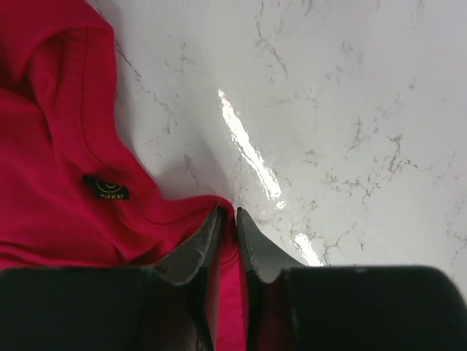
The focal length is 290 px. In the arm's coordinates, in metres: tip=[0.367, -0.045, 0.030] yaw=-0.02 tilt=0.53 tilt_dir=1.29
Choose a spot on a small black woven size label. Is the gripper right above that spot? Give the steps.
Small black woven size label: pixel (106, 190)
Where the gripper would land: (224, 202)
Error right in the picture ≈ -0.061 m
Error up in the picture ≈ 0.016 m
Picture right, in the arm's axes = (cos(yaw), sin(yaw)) = (cos(-0.02), sin(-0.02)) = (1.000, -0.020)
Picture up, in the arm's axes = (-sin(yaw), cos(yaw)) = (0.020, 1.000)
Move = error right * picture right + error up * picture up = -0.061 * (1.000, -0.020) + 0.016 * (0.020, 1.000) = (-0.061, 0.017) m
Goal = tip + move = (0.367, -0.045) + (-0.061, 0.017) = (0.306, -0.028) m
Distance to move = sqrt((-0.061)^2 + 0.017^2) = 0.063 m
Lined up (within 0.02 m)? 0.063 >= 0.02, so no
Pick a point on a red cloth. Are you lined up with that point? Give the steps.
Red cloth: pixel (59, 138)
Where the gripper would land: (224, 202)
Error right in the picture ≈ -0.076 m
Error up in the picture ≈ 0.043 m
Picture right, in the arm's axes = (cos(yaw), sin(yaw)) = (cos(-0.02), sin(-0.02)) = (1.000, -0.020)
Picture up, in the arm's axes = (-sin(yaw), cos(yaw)) = (0.020, 1.000)
Move = error right * picture right + error up * picture up = -0.076 * (1.000, -0.020) + 0.043 * (0.020, 1.000) = (-0.075, 0.045) m
Goal = tip + move = (0.367, -0.045) + (-0.075, 0.045) = (0.292, 0.000) m
Distance to move = sqrt((-0.075)^2 + 0.045^2) = 0.087 m
Lined up (within 0.02 m)? 0.087 >= 0.02, so no
